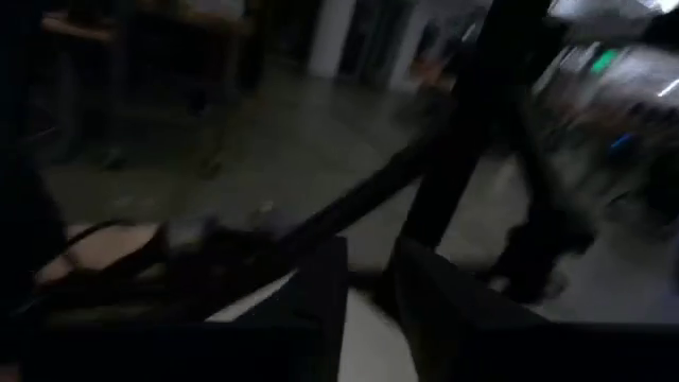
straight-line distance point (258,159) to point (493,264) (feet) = 7.5
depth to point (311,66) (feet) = 15.5
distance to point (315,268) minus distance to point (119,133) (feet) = -7.5
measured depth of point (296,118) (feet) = 11.7
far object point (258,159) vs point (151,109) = point (258,159)
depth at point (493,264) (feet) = 1.7
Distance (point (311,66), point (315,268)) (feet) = 16.4
